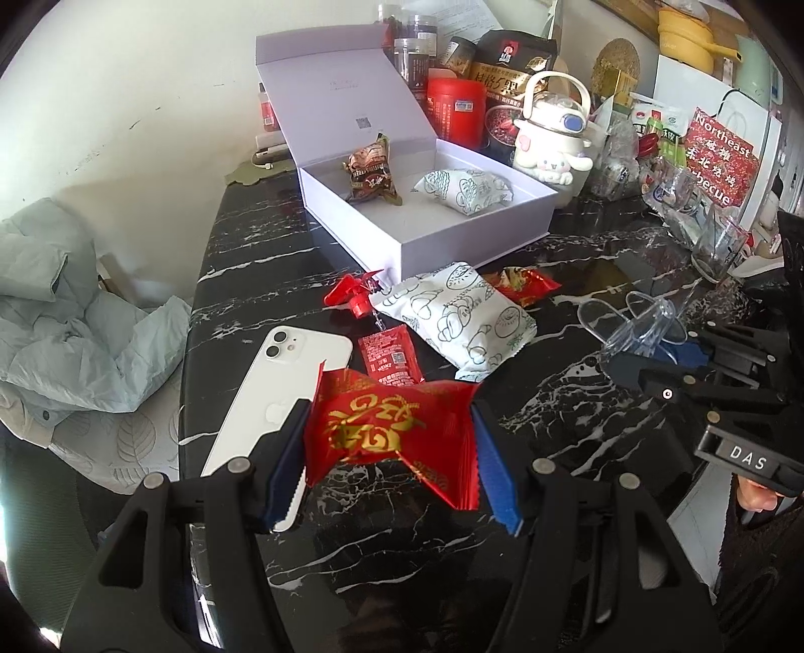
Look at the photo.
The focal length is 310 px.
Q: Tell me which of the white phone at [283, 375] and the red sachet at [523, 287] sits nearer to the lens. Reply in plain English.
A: It looks like the white phone is nearer.
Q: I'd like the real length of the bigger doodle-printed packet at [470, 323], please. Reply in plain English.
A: My estimate is 9.0 cm.
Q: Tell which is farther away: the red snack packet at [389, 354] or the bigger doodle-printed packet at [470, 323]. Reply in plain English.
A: The red snack packet.
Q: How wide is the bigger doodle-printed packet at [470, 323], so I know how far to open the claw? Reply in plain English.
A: Probably around 5.8 cm.
